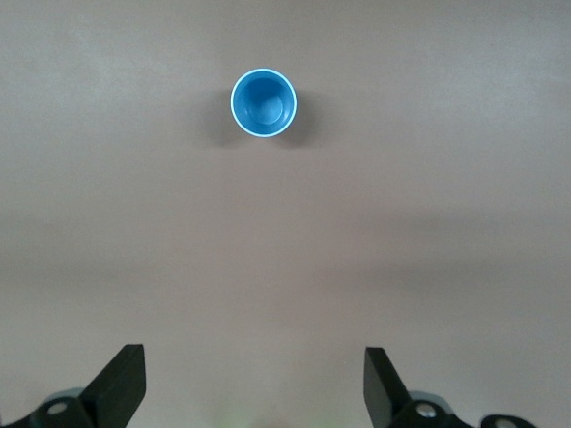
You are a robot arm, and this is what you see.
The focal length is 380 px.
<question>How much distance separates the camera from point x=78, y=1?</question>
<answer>about 20.1in</answer>
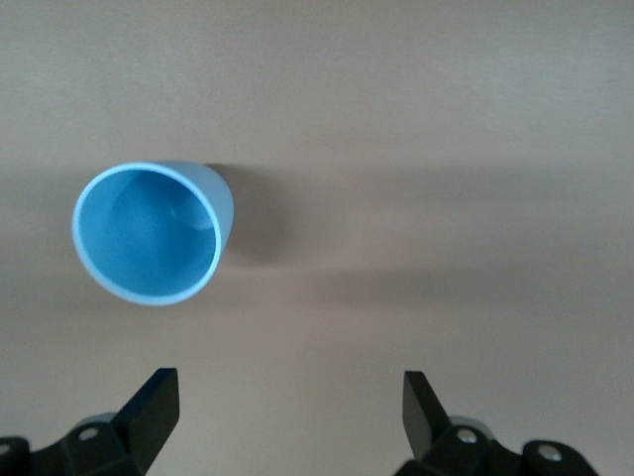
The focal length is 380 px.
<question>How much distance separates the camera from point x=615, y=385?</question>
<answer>about 14.8in</answer>
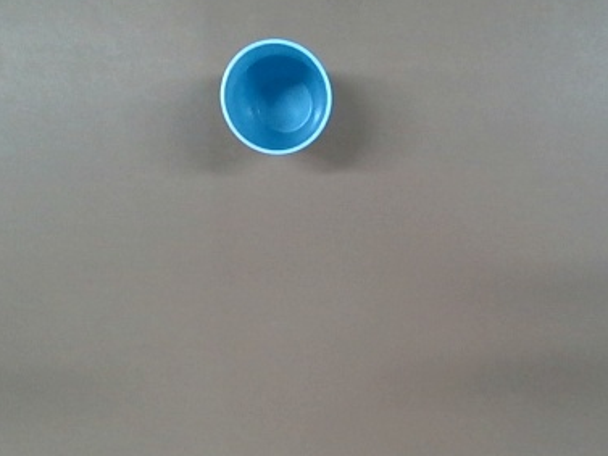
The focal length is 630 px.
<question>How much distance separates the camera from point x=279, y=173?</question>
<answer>about 22.3in</answer>
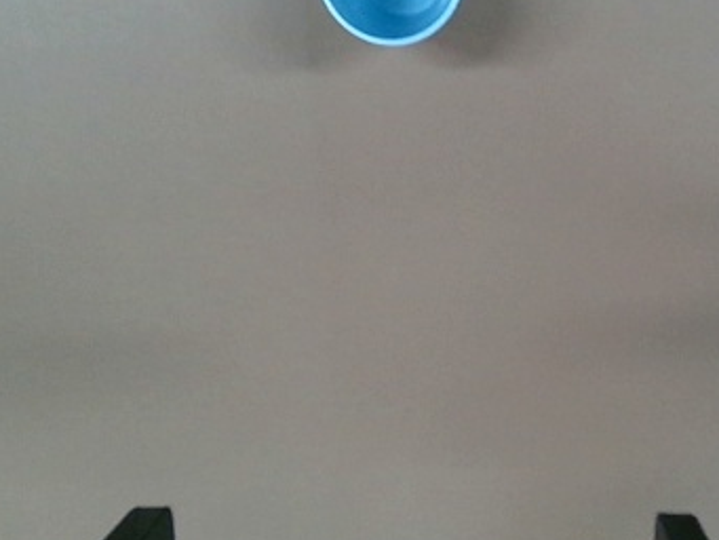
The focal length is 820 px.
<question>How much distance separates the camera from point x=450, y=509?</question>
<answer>about 25.1in</answer>
